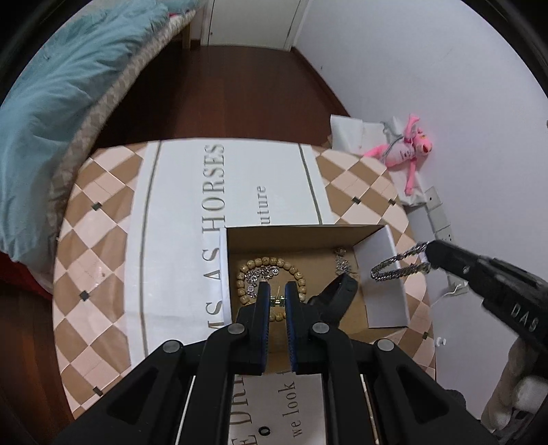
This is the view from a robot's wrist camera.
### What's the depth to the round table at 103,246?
0.194 m

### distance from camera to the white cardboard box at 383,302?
0.214 m

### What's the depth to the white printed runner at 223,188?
0.265 m

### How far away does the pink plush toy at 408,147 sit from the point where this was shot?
0.661 m

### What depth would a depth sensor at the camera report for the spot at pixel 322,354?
0.069 m

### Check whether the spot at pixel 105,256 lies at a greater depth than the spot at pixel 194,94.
no

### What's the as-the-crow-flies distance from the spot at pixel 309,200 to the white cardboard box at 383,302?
0.168 m

